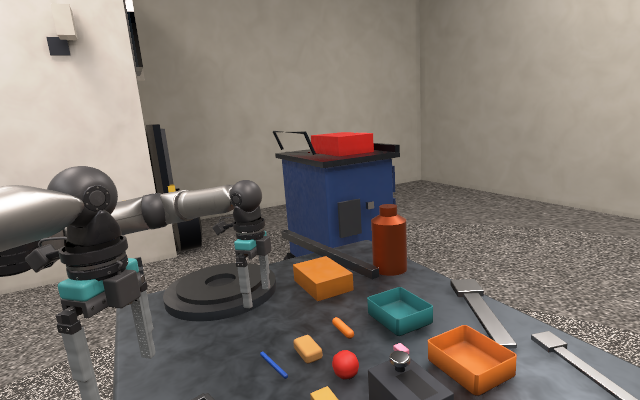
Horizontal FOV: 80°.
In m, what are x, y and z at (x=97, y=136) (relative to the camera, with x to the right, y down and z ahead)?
(-2.105, -0.601, 3.595)

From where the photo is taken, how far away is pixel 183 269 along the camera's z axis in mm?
3726

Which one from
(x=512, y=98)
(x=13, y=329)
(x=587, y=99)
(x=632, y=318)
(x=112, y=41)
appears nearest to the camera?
(x=632, y=318)

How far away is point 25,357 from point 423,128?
6413 mm

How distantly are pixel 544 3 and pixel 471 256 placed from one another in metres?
3.511

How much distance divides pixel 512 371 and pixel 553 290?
8.100 feet

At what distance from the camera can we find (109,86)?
3.570m

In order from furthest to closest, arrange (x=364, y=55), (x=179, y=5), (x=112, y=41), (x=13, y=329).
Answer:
1. (x=364, y=55)
2. (x=179, y=5)
3. (x=112, y=41)
4. (x=13, y=329)

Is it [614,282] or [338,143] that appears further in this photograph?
[614,282]

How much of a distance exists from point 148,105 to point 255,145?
1.538m

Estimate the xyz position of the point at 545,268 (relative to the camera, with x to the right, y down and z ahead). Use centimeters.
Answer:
(189.3, 57.5, 319.1)

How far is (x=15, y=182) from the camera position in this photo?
3374mm

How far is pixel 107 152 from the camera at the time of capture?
11.991 feet

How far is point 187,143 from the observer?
5292mm

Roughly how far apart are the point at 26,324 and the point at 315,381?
3.073 metres

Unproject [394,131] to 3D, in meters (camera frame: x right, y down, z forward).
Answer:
(1.343, -1.235, 6.851)

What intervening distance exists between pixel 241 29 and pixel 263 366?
5.367 meters

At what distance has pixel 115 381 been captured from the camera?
863mm

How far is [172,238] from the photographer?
13.243ft

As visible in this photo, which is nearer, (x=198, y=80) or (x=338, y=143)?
(x=338, y=143)

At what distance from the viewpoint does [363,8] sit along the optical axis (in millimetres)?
6156

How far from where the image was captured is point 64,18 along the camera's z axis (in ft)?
10.332
